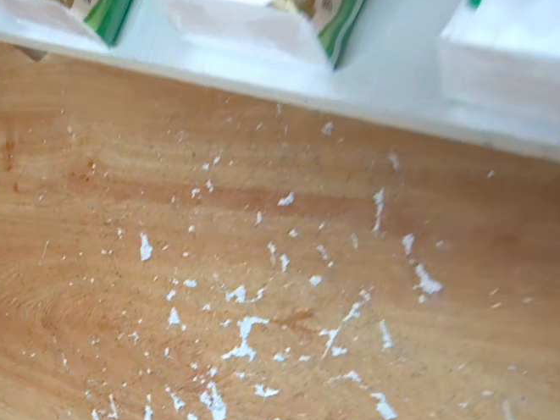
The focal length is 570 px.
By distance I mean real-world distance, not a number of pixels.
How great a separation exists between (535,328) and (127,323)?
0.235 meters

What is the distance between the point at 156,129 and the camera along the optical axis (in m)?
0.409

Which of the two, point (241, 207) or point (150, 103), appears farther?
point (150, 103)

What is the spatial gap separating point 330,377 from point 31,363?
8.94 inches

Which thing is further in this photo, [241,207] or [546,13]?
[241,207]

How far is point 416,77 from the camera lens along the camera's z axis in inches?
11.14

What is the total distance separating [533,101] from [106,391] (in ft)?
0.931

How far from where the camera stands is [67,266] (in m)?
0.406

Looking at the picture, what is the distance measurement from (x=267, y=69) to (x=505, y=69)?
0.386 feet

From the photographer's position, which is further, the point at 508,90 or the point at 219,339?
the point at 219,339

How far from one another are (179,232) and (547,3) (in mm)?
235

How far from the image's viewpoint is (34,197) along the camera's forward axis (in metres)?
0.436

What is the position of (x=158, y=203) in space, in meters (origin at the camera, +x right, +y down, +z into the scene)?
(-0.087, -0.004, 0.392)

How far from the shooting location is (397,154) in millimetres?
345

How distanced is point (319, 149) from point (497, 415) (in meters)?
0.165

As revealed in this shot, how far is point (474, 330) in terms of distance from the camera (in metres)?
0.306

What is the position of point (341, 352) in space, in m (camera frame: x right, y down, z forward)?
(0.032, 0.075, 0.323)

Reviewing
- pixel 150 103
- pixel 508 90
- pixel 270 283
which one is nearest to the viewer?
pixel 508 90

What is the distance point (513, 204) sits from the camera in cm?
31.8

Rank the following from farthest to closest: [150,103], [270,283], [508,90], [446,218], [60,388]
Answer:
[150,103] > [60,388] > [270,283] > [446,218] > [508,90]

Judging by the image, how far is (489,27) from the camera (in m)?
0.219

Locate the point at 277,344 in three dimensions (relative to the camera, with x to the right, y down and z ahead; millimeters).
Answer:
(-3, 74, 336)

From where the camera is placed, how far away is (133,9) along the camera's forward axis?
357 millimetres
